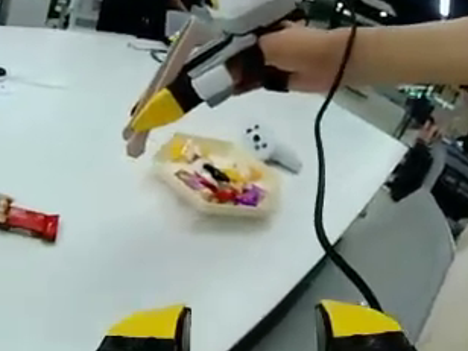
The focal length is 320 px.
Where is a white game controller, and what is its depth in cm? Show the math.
Location: (262, 140)
Edges: (247, 131), (298, 172)
Span in the image = sqrt((298 - 247)^2 + (172 - 131)^2) = 65 px
Real span: about 13.8 cm
Depth = focal length * real span / span in the image = 320 * 13.8 / 65 = 67.9 cm
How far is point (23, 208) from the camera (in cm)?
27.5
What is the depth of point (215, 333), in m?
0.269
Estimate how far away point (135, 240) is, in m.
0.335
